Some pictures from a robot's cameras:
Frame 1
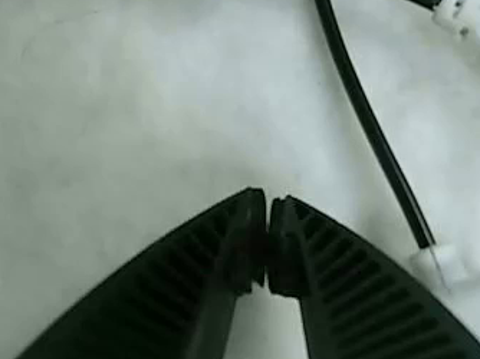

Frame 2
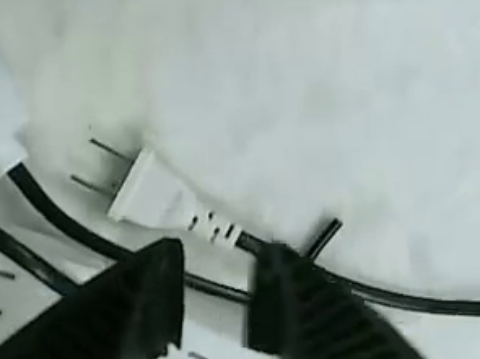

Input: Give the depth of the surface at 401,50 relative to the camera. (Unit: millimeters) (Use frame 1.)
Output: 136 mm.
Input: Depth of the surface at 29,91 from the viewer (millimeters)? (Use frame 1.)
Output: 144 mm from the camera.
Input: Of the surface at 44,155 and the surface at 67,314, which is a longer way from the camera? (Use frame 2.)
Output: The surface at 44,155.
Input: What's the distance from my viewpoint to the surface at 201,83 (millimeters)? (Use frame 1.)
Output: Somewhere near 141 mm.
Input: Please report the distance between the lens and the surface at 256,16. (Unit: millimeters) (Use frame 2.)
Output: Close to 219 mm.
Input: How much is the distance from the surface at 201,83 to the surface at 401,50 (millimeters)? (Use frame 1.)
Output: About 44 mm apart.
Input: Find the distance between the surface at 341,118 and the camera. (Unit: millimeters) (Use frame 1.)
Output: Around 137 mm.
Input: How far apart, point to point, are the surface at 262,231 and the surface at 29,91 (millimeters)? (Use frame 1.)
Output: They're about 60 mm apart.
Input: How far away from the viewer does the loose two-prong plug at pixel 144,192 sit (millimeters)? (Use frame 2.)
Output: Around 220 mm.
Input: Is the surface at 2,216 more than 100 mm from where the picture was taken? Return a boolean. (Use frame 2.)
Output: True
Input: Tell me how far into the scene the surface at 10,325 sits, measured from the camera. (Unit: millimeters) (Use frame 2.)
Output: 218 mm from the camera.
